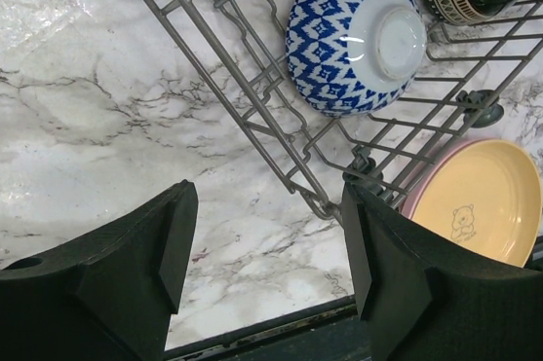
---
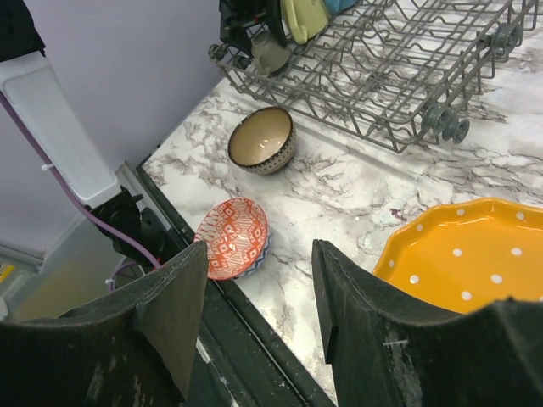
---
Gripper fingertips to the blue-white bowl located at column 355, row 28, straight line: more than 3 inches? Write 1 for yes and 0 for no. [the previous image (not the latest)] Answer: 1
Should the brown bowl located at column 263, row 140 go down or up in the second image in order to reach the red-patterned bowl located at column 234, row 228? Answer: down
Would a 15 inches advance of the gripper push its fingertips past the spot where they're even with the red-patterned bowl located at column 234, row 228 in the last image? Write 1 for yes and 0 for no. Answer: 1
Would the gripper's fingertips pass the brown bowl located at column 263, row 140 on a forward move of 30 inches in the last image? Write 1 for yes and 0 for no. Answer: 1
